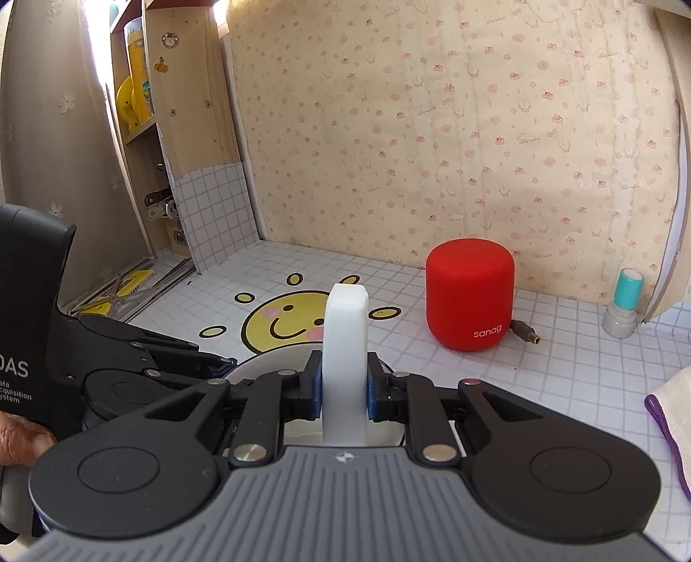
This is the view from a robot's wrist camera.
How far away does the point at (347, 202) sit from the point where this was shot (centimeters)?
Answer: 43.0
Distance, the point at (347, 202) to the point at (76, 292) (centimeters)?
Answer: 55.9
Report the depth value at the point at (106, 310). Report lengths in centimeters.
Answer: 41.1
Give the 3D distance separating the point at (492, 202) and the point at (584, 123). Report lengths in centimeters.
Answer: 13.4
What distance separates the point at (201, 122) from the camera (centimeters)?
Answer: 42.7
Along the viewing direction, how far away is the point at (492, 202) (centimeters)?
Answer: 31.0
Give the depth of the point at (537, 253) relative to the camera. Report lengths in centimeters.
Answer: 30.7
